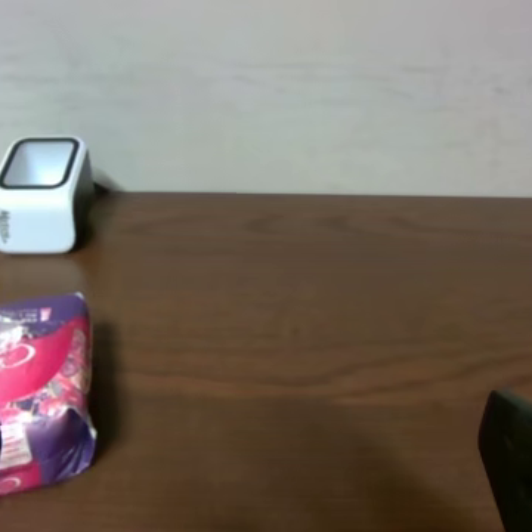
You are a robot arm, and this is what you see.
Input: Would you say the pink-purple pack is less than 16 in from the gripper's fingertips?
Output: Yes
